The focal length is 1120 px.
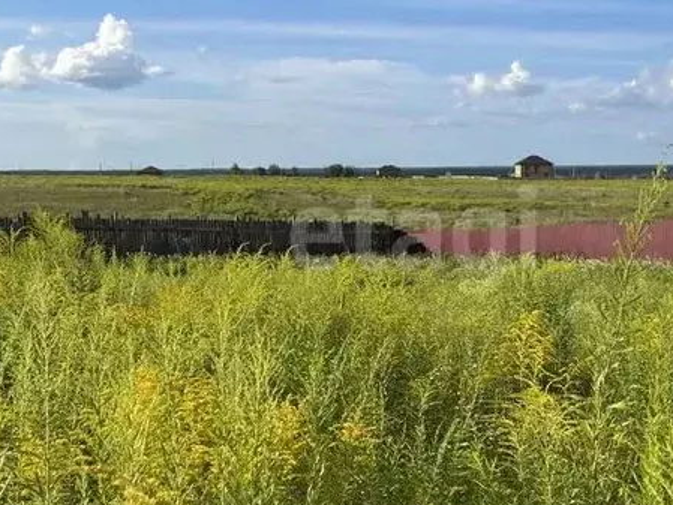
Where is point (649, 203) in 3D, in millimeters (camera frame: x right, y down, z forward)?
(1331, -209, 4685)

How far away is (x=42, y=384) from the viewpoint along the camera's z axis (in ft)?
11.6

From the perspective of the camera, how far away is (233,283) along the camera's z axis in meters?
7.66

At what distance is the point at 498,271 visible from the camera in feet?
37.9

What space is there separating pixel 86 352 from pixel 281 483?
83.2 inches

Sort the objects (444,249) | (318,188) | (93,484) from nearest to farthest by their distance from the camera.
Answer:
(93,484) → (444,249) → (318,188)

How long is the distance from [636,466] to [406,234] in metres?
22.9

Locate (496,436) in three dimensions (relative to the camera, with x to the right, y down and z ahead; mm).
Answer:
(723, 829, 5014)

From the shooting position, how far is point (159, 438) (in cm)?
330

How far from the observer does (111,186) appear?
71.2 metres

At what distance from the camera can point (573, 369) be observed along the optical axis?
5.40 metres

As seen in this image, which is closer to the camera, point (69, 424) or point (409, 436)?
point (69, 424)

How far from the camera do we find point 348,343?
5993 millimetres

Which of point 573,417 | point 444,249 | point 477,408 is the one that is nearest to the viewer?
point 573,417

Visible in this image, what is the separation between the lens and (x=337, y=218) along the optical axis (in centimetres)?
3063

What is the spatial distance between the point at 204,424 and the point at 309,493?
0.69 m

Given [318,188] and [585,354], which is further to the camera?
[318,188]

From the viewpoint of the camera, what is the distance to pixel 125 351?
522cm

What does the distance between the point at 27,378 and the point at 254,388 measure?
2.56ft

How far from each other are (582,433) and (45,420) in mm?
1789

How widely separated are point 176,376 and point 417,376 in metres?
2.23

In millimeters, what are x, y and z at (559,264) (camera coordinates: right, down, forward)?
(2530, 138, 12558)

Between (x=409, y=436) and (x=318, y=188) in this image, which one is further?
(x=318, y=188)
